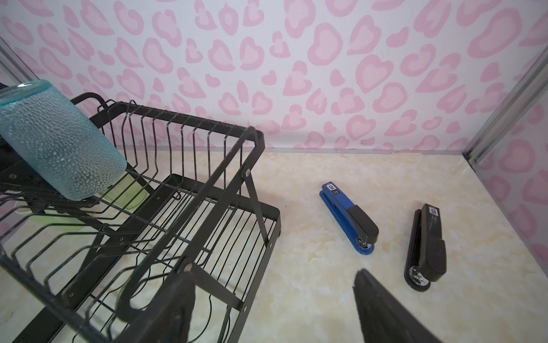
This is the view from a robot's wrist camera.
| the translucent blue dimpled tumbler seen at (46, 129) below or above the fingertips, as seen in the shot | above |
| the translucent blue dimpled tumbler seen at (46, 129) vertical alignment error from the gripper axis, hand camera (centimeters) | up 3.6 |
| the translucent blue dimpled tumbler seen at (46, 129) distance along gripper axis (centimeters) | 13.8 |
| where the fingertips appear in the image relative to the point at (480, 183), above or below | below |
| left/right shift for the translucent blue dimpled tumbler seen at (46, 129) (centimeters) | left 23.3 |
